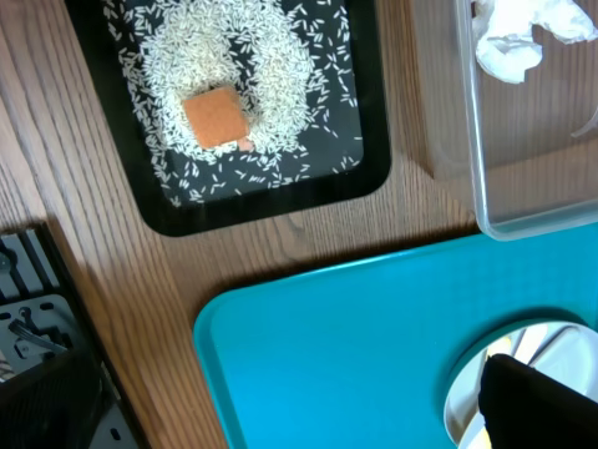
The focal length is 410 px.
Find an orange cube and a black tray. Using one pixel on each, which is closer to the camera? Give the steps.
Orange cube: at (212, 110), depth ~ 28.1 cm
Black tray: at (177, 222), depth ~ 32.5 cm
Depths: 28.1 < 32.5
Closer to the camera: orange cube
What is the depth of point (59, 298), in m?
0.323
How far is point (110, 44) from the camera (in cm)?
28.0
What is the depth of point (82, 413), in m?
0.090
